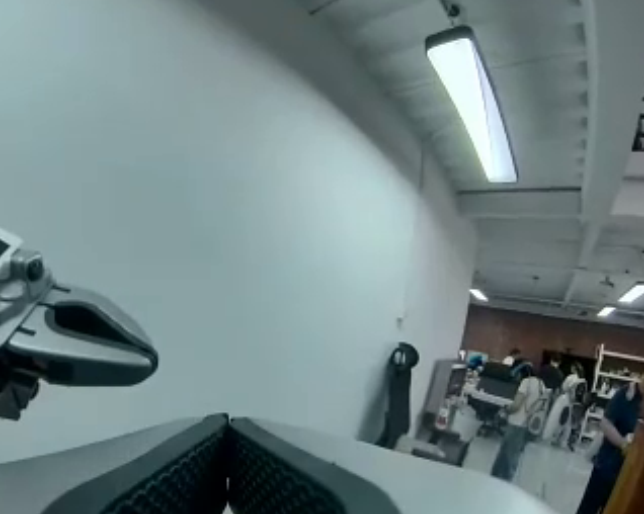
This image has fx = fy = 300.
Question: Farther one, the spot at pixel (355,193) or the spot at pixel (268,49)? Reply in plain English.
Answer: From the camera's viewpoint, the farther of the spot at pixel (355,193) and the spot at pixel (268,49) is the spot at pixel (355,193).

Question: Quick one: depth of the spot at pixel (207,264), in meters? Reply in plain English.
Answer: The camera sees the spot at pixel (207,264) at a depth of 0.92 m.

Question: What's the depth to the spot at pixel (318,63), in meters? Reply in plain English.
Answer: In this image, the depth of the spot at pixel (318,63) is roughly 1.31 m.

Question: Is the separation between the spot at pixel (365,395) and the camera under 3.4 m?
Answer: Yes.

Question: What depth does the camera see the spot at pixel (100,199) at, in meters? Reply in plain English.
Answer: From the lens, the spot at pixel (100,199) is about 0.64 m away.

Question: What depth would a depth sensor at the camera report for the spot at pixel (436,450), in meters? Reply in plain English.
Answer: The camera sees the spot at pixel (436,450) at a depth of 1.72 m.

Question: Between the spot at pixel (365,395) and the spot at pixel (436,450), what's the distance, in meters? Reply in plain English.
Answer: Measured point to point, the spot at pixel (365,395) and the spot at pixel (436,450) are 0.57 m apart.

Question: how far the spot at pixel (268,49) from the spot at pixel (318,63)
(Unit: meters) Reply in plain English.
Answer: distance from the spot at pixel (268,49) to the spot at pixel (318,63) is roughly 0.31 m

